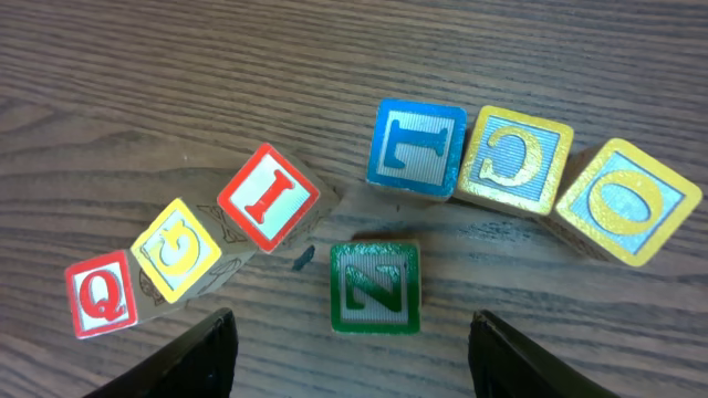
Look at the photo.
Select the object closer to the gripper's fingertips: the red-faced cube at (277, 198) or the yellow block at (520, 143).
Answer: the red-faced cube
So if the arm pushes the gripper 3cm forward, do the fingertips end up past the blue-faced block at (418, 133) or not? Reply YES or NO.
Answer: NO
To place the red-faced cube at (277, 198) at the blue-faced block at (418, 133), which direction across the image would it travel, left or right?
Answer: right
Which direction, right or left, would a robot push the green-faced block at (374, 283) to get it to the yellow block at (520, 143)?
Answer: right
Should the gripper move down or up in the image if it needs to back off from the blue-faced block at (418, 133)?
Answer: down
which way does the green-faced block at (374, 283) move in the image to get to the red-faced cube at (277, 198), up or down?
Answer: up
